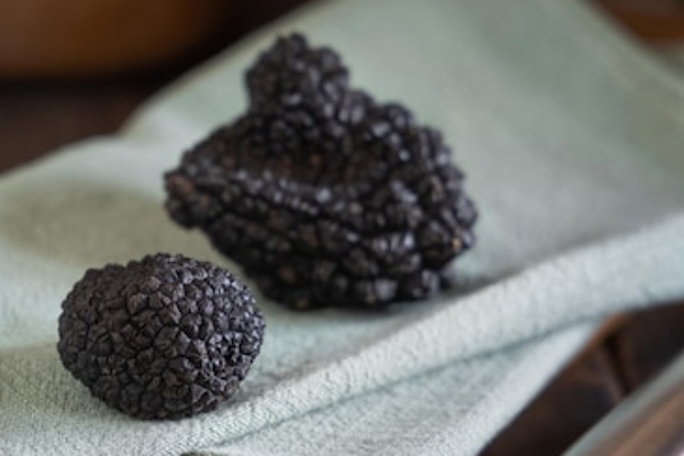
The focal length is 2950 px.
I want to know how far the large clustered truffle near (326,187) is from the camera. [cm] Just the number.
56.9

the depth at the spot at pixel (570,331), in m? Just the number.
0.578

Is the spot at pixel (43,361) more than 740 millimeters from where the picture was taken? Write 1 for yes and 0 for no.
0

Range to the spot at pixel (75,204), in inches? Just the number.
23.4

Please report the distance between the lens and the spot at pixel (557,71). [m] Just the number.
0.680

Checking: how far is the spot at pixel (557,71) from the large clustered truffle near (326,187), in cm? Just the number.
12.7

